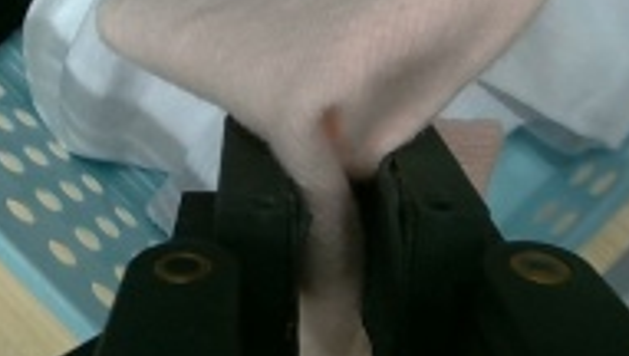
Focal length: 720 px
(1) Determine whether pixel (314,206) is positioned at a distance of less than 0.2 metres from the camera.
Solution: yes
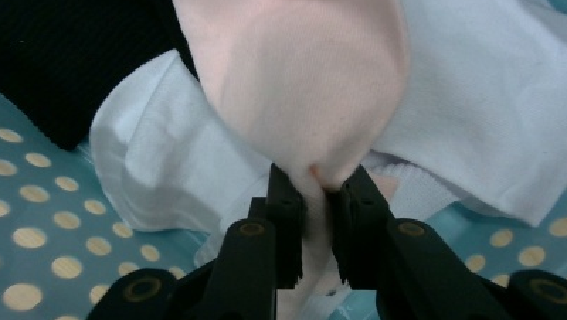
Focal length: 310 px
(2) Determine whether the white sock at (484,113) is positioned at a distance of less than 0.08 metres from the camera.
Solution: no
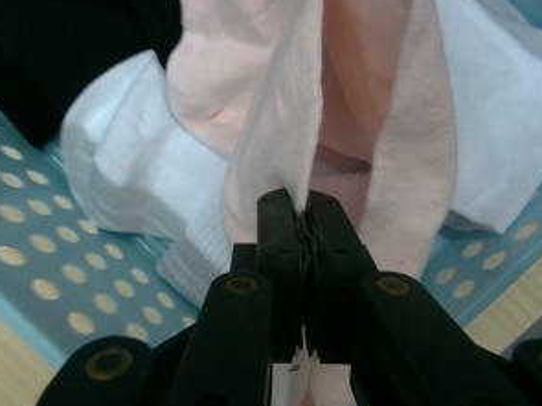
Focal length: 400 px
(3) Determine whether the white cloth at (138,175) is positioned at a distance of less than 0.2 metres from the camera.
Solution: yes
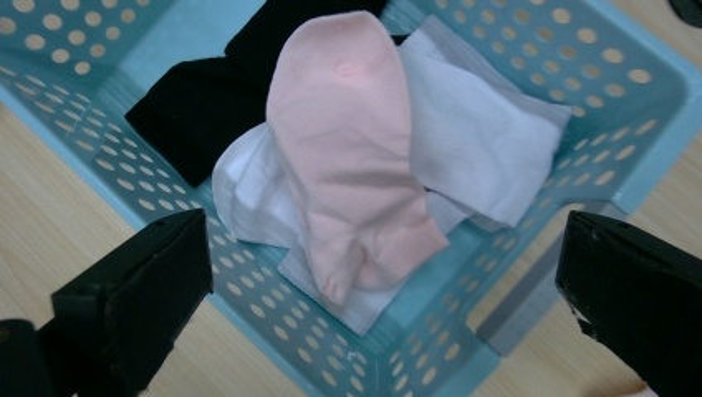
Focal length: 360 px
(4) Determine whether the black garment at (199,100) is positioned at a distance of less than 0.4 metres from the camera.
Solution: yes
